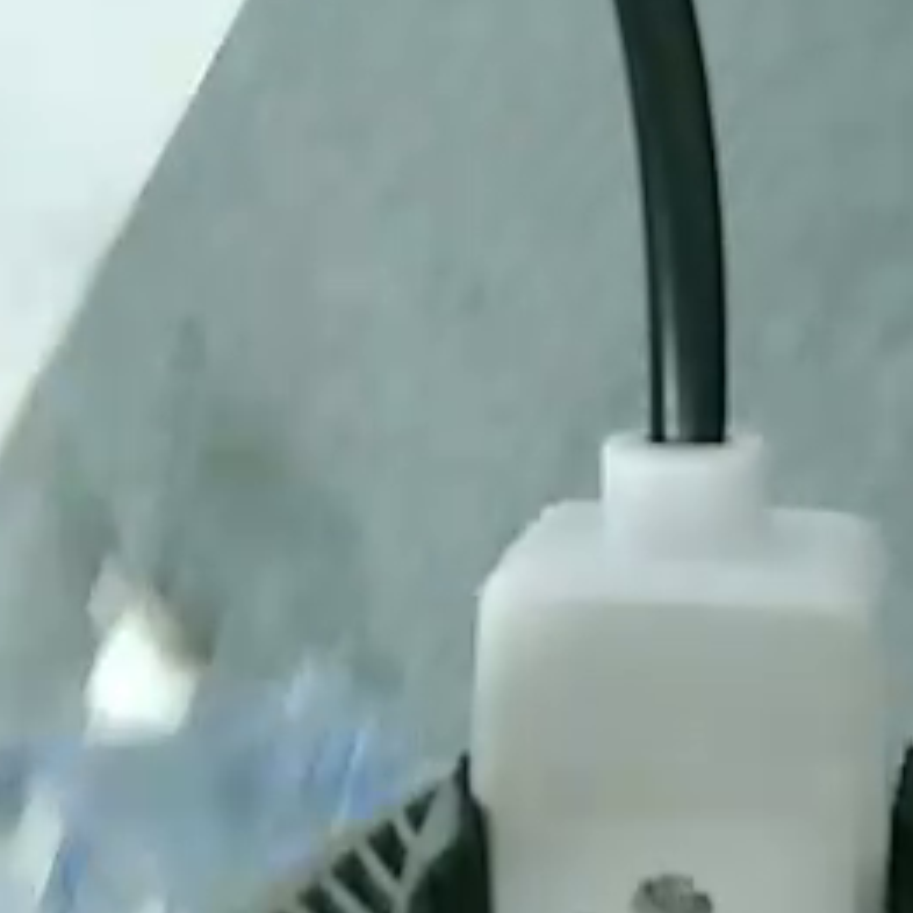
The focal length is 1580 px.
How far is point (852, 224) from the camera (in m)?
0.361
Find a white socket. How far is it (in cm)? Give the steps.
Location: (684, 716)
Endpoints: (489, 815), (886, 815)
Span in pixels = 886 − 489 = 397 px
Actual span ≈ 3.0 cm
Depth = focal length × actual span ÷ span in pixels = 1580 × 3.0 ÷ 397 = 11.9 cm
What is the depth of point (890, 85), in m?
0.353
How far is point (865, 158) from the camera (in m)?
0.358
